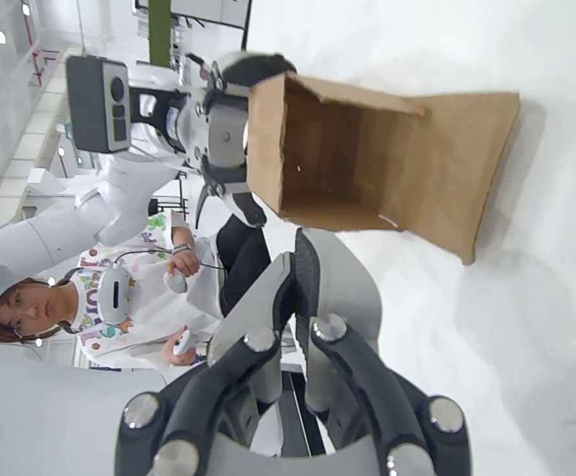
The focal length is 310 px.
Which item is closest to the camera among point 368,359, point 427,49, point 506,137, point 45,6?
point 368,359

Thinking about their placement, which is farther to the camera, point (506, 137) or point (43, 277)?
point (43, 277)

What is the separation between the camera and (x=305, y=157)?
0.845 ft

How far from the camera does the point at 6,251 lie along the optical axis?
47.9 cm

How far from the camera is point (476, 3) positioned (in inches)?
5.49

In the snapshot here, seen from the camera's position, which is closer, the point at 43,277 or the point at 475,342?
the point at 475,342

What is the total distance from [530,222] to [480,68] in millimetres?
79

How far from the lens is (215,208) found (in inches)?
43.98

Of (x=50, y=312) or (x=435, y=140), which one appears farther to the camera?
(x=50, y=312)

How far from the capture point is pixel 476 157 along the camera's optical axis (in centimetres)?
14.5

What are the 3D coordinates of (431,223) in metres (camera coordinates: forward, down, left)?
(0.175, -0.010, -0.084)

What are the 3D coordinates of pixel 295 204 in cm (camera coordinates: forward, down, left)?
(22.9, -2.7, -0.6)

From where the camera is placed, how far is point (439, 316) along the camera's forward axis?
17.5cm

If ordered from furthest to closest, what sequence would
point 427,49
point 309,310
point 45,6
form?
point 45,6 → point 427,49 → point 309,310

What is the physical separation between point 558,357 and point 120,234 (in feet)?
2.021

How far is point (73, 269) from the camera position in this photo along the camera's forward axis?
0.912 m

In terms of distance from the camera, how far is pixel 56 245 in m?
0.520

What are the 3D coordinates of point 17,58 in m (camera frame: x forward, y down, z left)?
(4.867, -2.841, 4.293)

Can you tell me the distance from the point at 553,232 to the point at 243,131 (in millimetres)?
256

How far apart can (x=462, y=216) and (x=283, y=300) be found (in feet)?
0.356

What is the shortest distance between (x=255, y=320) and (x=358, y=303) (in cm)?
3.3

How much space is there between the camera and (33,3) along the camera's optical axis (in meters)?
4.673

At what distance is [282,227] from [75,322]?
75.9 centimetres
